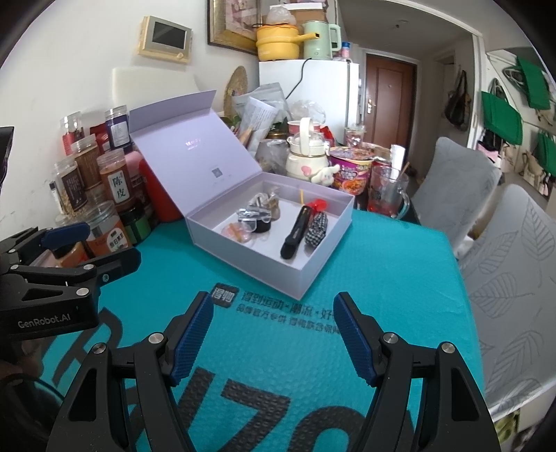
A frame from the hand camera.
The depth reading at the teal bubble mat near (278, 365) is 8 inches.
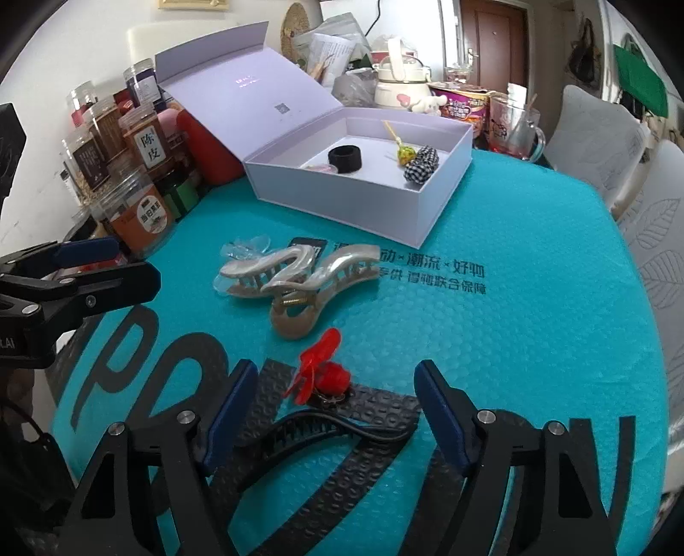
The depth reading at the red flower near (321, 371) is 6 inches.
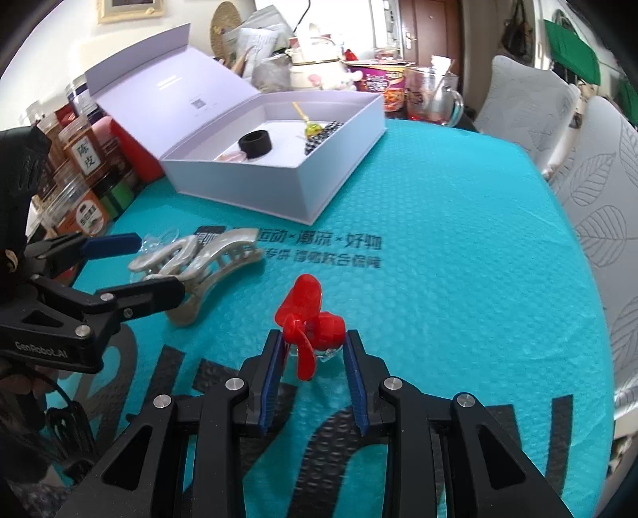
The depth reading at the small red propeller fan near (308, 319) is 4 inches.
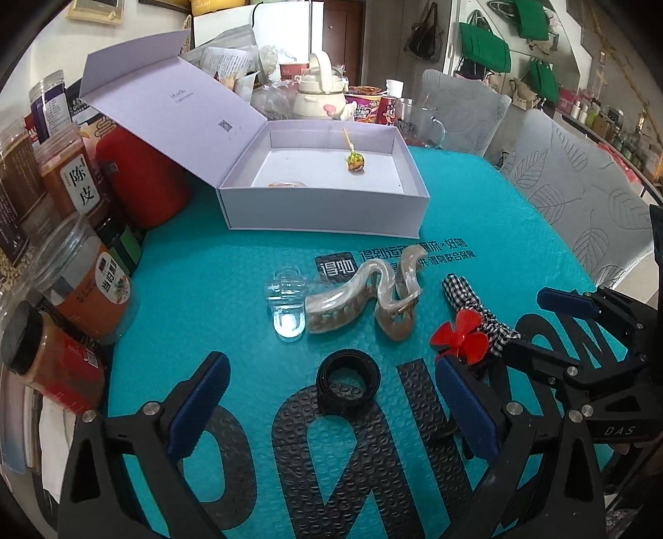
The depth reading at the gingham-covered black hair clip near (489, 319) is 7 inches.
